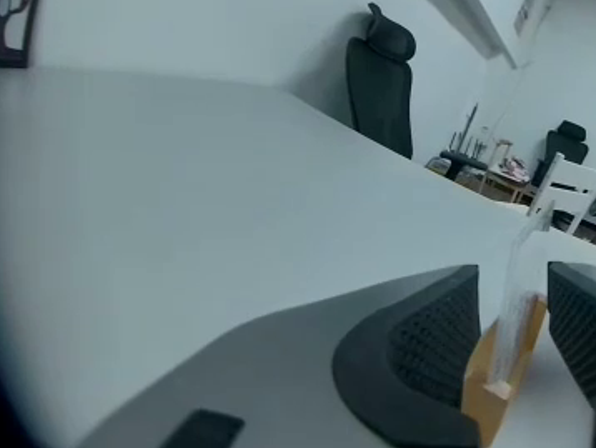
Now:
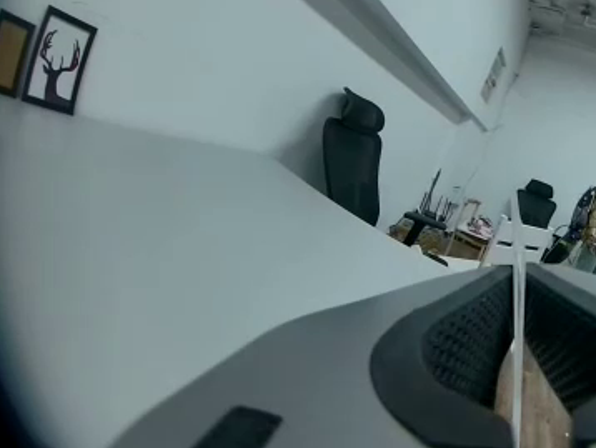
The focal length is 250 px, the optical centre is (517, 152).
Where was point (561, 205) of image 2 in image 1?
[595, 149]
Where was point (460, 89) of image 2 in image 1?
[495, 17]
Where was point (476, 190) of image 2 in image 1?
[507, 131]
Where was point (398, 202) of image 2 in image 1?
[428, 143]
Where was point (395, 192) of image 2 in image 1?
[425, 132]
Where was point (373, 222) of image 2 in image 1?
[409, 157]
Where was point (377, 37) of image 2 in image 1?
out of view
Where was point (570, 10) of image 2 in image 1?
out of view
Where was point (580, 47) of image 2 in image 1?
out of view
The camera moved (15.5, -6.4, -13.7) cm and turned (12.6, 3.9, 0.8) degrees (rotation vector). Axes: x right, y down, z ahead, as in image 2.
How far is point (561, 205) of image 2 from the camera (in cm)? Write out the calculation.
Same point in image 1: (595, 149)
Lens distortion: small
Without the rotation = (595, 149) rotated by (-12.6, -3.9, -0.8) degrees = (578, 203)
Disparity in x = 578 − 561 = 17 px
Pixels from centre = 578 − 517 = 61 px
Depth = (focal length × move right − pixels from centre × move ahead) ÷ disparity = (250 × 15.5 − 61 × (-13.7)) ÷ 17 = (3875 − (-835.7)) ÷ 17 = 4710.7 ÷ 17 = 277.1 cm
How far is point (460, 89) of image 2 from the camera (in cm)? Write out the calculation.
Same point in image 1: (495, 17)
Lens distortion: too large to triangulate
Depth by eye ≈ 173.6 cm
